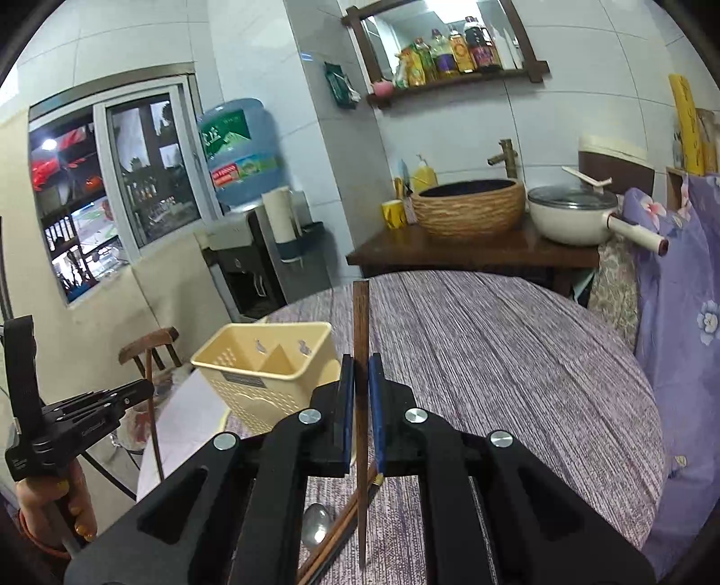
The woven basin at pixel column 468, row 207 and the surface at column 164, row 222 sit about 1103 mm from each other.
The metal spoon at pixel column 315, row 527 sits 189 mm from the camera.
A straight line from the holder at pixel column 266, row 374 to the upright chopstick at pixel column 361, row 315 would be 120 mm long.
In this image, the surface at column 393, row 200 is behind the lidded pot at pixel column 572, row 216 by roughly 702 mm.
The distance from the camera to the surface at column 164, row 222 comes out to 890 mm.
